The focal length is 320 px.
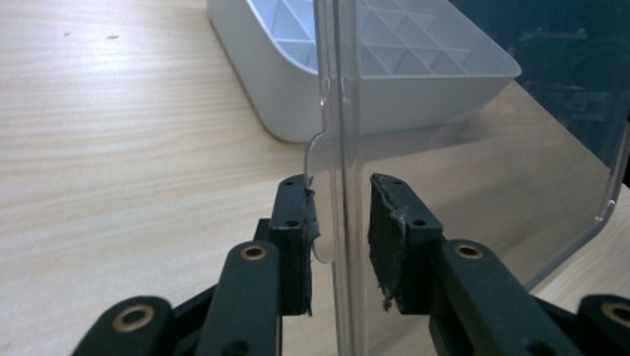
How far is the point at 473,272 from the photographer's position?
63mm

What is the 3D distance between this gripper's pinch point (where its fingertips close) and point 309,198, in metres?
0.019

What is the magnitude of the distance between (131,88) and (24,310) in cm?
17.3

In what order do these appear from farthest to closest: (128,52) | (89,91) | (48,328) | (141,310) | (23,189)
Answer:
1. (128,52)
2. (89,91)
3. (23,189)
4. (48,328)
5. (141,310)

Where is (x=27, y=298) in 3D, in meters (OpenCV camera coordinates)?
(-0.141, 0.059, 0.157)

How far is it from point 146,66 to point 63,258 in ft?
0.588

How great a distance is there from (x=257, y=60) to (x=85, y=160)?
0.143 metres

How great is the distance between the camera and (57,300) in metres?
0.160

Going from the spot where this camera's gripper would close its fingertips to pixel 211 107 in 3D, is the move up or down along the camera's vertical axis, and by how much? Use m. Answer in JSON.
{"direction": "up", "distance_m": 0.069}

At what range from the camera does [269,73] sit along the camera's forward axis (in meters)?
0.246

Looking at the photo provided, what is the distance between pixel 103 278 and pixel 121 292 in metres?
0.013

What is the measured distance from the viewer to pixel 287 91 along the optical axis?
0.779 feet

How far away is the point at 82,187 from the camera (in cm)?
19.8

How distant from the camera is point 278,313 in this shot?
56mm

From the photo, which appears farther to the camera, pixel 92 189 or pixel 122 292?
pixel 92 189

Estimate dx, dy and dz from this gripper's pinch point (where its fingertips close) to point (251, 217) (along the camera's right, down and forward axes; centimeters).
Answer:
(-5.4, 2.0, 11.5)

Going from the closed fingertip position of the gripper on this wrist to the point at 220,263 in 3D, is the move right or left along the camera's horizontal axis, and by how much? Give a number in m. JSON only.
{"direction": "left", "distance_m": 0.069}

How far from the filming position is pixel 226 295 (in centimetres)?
5.8

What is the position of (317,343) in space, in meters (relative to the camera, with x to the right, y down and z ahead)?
(0.001, 0.099, 0.193)

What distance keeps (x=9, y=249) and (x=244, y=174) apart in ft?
0.454

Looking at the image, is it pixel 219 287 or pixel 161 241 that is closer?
pixel 219 287

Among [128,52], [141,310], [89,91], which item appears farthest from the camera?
[128,52]

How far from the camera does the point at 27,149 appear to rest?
20.1cm

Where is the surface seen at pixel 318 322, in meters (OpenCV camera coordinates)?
(0.002, 0.090, 0.201)

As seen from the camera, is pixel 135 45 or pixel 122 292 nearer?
pixel 122 292

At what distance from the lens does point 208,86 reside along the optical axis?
29.2 cm
